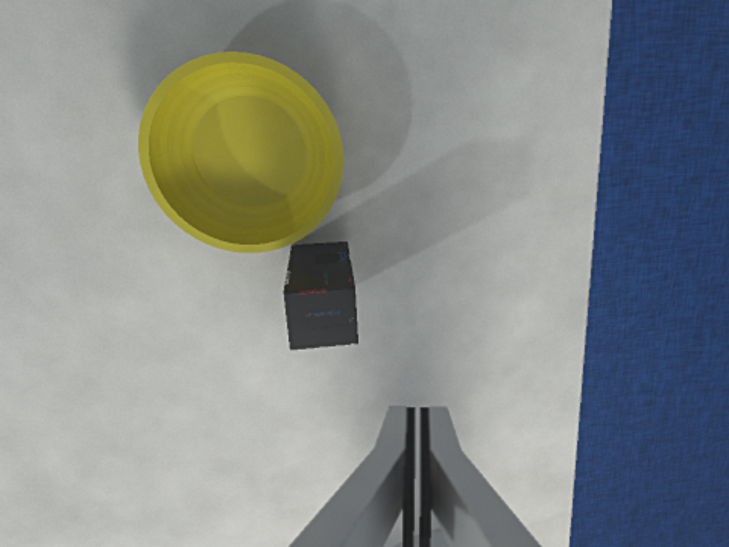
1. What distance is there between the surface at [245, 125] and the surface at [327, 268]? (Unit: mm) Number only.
82
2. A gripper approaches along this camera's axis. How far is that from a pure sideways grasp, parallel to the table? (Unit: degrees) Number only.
69
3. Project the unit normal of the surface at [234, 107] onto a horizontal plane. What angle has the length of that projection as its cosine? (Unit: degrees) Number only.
90
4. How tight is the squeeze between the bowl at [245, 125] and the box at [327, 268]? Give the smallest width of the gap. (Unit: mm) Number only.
7
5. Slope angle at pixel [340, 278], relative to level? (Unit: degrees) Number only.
90
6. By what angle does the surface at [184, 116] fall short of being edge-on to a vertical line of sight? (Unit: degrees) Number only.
42
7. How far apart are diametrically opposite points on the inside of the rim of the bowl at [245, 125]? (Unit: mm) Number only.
82
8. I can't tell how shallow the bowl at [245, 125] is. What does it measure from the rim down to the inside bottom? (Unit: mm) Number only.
23
